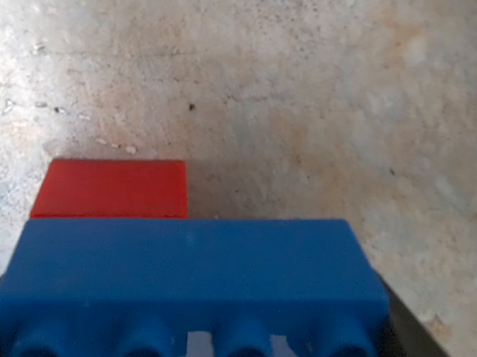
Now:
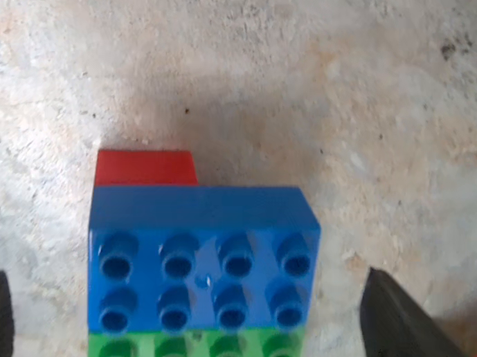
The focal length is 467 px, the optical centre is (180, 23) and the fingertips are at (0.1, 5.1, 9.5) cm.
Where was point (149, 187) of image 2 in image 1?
[112, 224]
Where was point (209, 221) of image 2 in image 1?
[202, 287]
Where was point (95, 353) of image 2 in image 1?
out of view
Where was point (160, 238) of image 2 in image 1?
[115, 317]
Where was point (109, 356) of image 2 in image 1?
out of view
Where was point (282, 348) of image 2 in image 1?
out of view
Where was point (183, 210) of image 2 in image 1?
[161, 267]
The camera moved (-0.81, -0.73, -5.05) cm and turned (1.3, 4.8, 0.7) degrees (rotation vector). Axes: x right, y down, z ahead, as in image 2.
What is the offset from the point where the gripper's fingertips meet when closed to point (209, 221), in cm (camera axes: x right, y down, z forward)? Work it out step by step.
In image 1: (202, 287)
Lens distortion: small
With the camera's turn undone = (202, 287) rotated by (-1.3, -4.8, -0.7) degrees = (166, 301)
Parallax in y = 301 - 221 = 80 px
Pixels from centre = 301 - 23 = 278 px
Depth = (focal length · move down - pixels from centre · move ahead) / parallax = (467 · (-0.73) - 278 · (-5.05)) / 80 = (-340.91 - (-1403.9)) / 80 = 1062.99 / 80 = 13.3 cm
Right of the camera ≈ 0.8 cm
Down from the camera ≈ 5.2 cm
From the fingertips = (right, down, depth) - fingertips = (0.8, 5.2, 13.3) - (0.1, 5.1, 9.5) = (0.7, 0.1, 3.8) cm
If I closed now, would that point be between the fingertips? no
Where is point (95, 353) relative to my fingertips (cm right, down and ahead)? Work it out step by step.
In image 1: out of view, so can't triangulate
Depth by eye ≈ 12.8 cm
Right of the camera ≈ -2.3 cm
Down from the camera ≈ 8.4 cm
From the fingertips = (right, down, depth) - fingertips = (-2.3, 8.4, 12.8) - (0.1, 5.1, 9.5) = (-2.4, 3.3, 3.3) cm
If I closed now, would that point be between the fingertips? no
